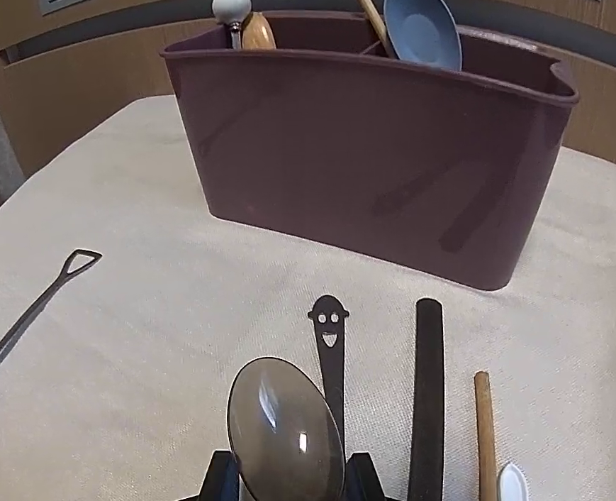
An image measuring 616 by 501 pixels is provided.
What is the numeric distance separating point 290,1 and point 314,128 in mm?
253

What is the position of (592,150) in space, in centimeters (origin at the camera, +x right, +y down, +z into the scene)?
(24.8, -10.3, 32.2)

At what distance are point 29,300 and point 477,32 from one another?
0.286 m

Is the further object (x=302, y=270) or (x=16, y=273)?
(x=16, y=273)

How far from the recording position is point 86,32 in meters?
0.449

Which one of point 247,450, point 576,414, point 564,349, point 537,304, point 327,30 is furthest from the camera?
point 327,30

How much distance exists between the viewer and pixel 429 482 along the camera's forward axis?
5.14 inches

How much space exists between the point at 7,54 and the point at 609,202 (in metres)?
0.756

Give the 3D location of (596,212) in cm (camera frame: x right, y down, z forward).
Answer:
(19.4, -3.7, 25.1)

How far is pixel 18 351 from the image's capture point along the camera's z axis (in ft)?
0.616

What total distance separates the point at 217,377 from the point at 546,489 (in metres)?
0.138

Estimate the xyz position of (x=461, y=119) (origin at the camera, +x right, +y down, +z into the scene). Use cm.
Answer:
(5.7, -5.2, 15.4)

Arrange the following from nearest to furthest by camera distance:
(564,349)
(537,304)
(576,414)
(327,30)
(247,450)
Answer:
1. (247,450)
2. (576,414)
3. (564,349)
4. (537,304)
5. (327,30)

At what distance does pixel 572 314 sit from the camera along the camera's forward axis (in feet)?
0.611

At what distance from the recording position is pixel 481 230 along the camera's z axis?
183 mm

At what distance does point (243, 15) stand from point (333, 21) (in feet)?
0.162

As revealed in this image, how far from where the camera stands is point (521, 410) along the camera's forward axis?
150mm

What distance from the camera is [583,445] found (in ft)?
0.440

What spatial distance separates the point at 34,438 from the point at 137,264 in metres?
0.111

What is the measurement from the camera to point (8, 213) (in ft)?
0.995

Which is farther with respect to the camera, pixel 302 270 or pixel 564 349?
pixel 302 270

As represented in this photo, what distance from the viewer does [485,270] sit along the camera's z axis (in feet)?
0.640

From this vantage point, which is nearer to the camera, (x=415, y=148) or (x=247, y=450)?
(x=247, y=450)
